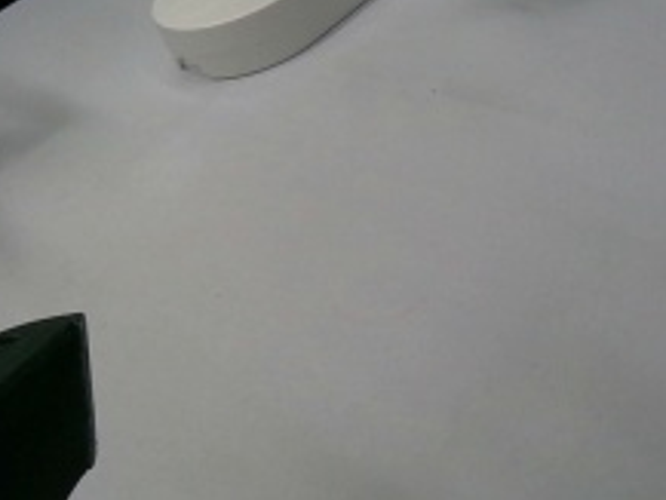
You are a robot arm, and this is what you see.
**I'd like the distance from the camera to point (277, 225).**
The camera is 0.253 metres from point (277, 225).

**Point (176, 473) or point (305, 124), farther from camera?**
Farther: point (305, 124)

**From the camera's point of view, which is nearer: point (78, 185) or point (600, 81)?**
Point (600, 81) is the nearer one.

